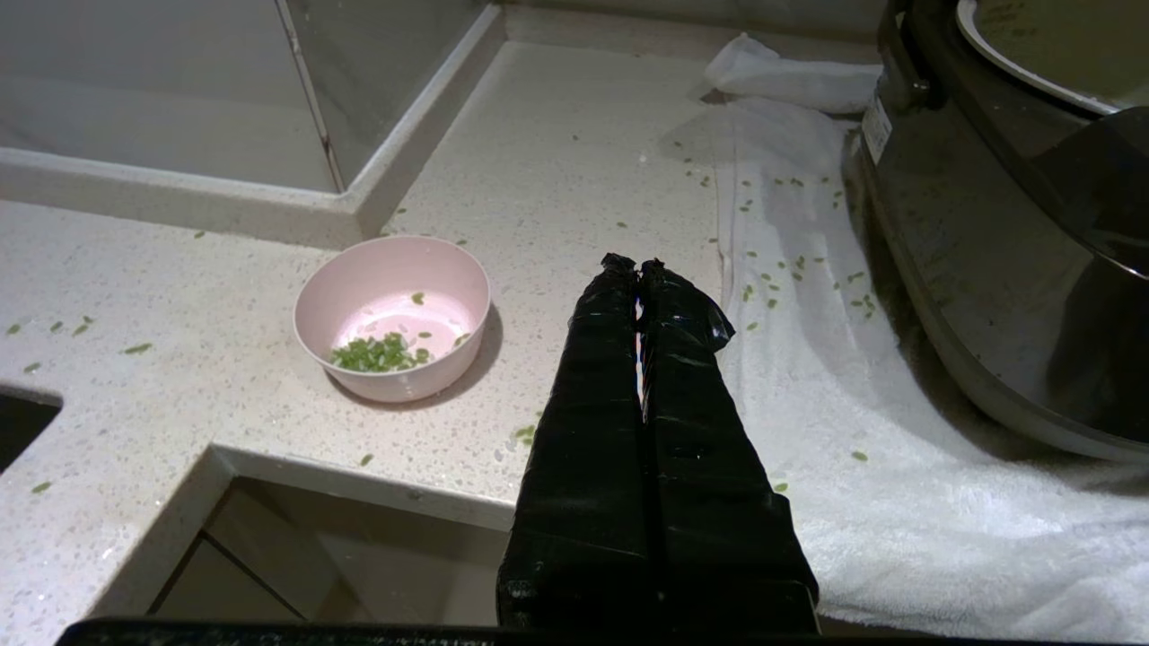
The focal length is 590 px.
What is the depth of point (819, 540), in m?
0.308
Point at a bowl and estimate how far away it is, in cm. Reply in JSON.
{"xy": [405, 285], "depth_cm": 41.6}
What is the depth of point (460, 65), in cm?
58.6
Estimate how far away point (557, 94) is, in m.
0.629
